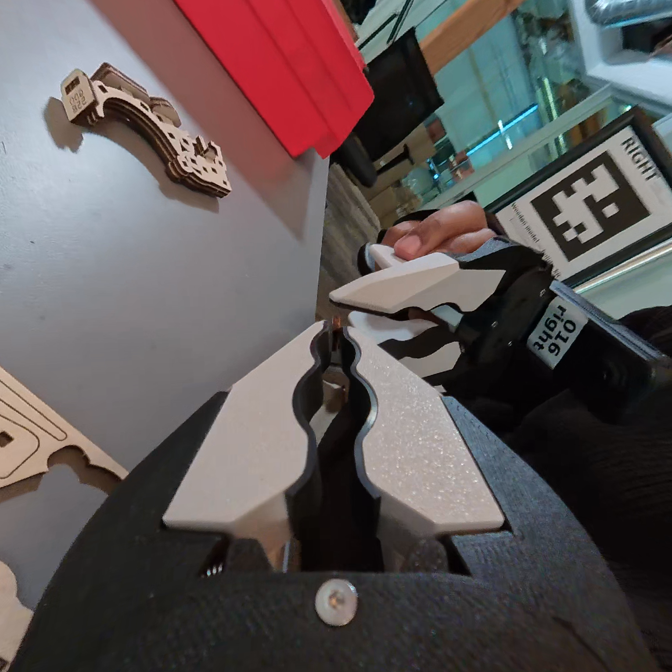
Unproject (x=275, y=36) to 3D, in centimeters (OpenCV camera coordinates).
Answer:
(-5.2, -26.0, 33.2)

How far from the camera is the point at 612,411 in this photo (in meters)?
0.185

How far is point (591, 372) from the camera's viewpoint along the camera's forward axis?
0.199 m

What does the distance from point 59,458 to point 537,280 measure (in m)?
0.237

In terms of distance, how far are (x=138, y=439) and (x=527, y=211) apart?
2.798 ft

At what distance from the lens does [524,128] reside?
16.950 ft

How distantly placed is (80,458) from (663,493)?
0.297 metres

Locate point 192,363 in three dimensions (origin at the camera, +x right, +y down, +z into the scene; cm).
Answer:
(-6.2, 1.3, 15.5)

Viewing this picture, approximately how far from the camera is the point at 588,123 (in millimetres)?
3580

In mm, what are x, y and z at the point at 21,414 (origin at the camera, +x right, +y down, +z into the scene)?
(-85, 22, 96)

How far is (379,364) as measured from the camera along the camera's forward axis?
10.7 cm

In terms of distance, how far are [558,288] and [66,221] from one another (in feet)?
0.875

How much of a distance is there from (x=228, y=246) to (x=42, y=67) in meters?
0.104

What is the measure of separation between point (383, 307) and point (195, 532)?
0.116m

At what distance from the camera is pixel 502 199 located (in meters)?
0.782

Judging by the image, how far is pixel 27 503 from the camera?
90 millimetres

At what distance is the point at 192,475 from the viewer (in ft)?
0.235

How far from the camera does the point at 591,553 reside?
0.057 meters
